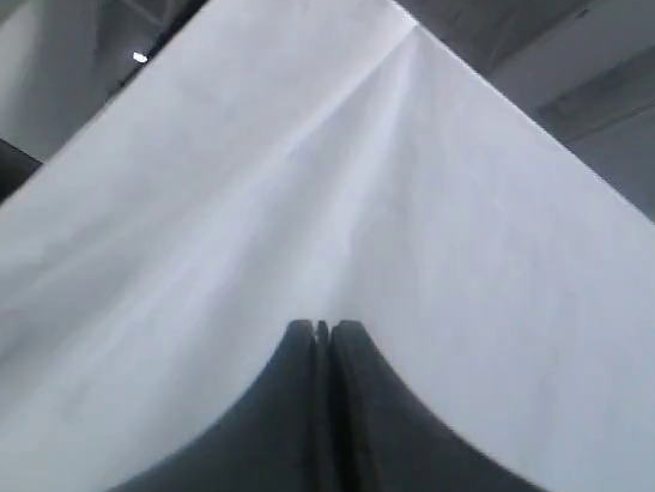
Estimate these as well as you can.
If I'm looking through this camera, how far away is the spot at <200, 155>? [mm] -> 392 millimetres
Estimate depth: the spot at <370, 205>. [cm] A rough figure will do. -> 44 centimetres
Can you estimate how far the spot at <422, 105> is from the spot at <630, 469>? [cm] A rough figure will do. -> 31 centimetres
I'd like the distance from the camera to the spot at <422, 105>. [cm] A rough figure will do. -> 46 centimetres
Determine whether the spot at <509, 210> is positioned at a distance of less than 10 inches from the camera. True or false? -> false
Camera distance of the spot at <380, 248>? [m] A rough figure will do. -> 0.43 metres
